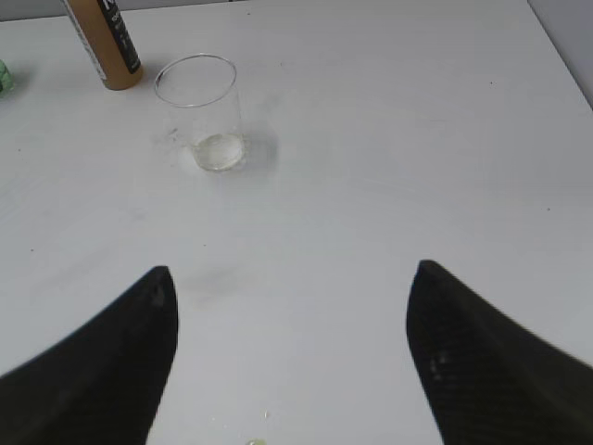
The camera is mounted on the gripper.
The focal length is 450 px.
(1) How far back from the lens is point <161, 120> in cm? Round it.
Solution: 50
(2) What's the range from the camera to the cup at pixel <203, 113> in cm? Round it.
Solution: 39
(3) Which is nearer to the camera, would you say: point <491, 63> or point <260, 346>?
Solution: point <260, 346>
(4) Give an estimate of the distance between the cup at pixel <203, 113> and point <260, 346>. Answer in cm. Round it.
Solution: 20
(5) How far is point <206, 413> from where the picture was taken in cm? Round it.
Solution: 31
